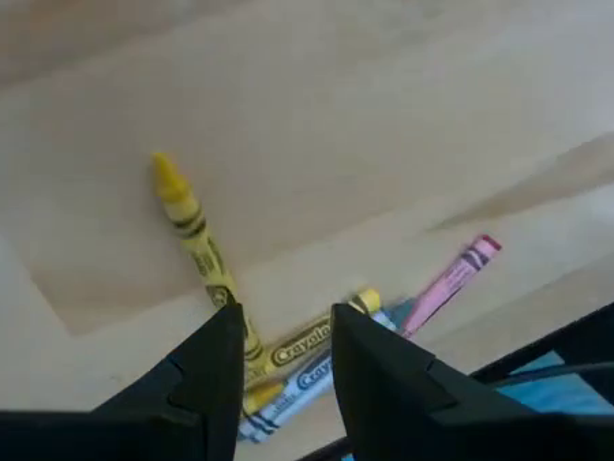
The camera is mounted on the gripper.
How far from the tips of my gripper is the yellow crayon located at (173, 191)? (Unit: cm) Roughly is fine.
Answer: about 5 centimeters
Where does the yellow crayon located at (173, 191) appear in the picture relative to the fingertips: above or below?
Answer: above
